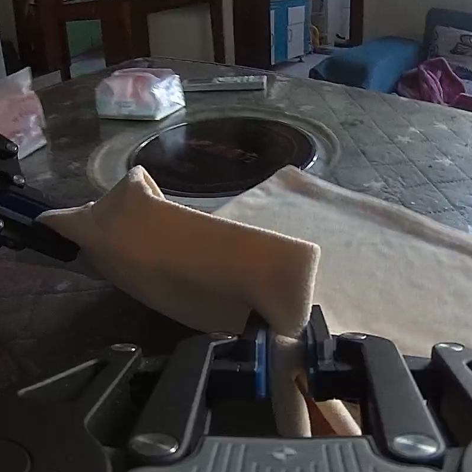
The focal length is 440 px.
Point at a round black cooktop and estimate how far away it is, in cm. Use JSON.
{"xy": [203, 158], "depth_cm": 53.6}
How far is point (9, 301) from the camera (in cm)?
30.9
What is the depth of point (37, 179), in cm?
48.9
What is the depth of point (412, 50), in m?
1.72
